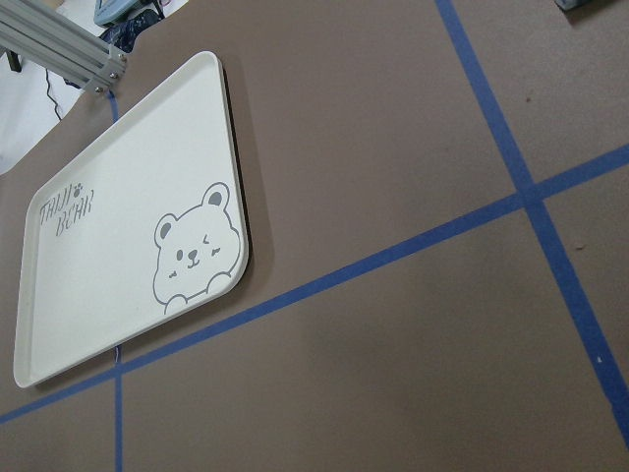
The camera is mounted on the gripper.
**distance camera the tray at (108, 257)**
The image puts the tray at (108, 257) at a depth of 494 mm.

**distance from point (451, 58) to point (318, 297)?**
Measured in 3D, the distance from point (451, 58) to point (318, 297) is 188 mm.

**From this vantage point, how far off is point (320, 433)?**
From where the picture was taken, point (320, 433) is about 296 mm away.

**what is distance of point (20, 396) to the camera**
The scene depth at point (20, 396) is 536 mm.

**Need depth of point (409, 147) from the camera.**
Point (409, 147) sits 310 mm from the camera.

